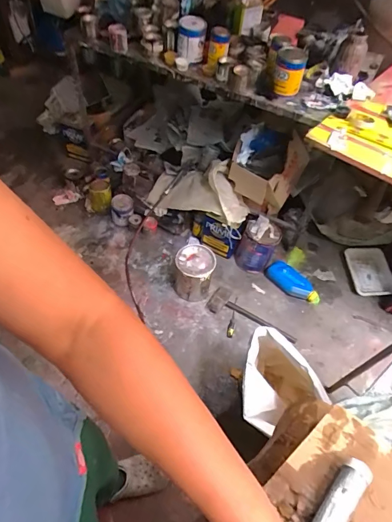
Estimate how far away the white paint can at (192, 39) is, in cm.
142.8
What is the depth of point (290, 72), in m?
1.292
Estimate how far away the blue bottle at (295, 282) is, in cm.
178.6
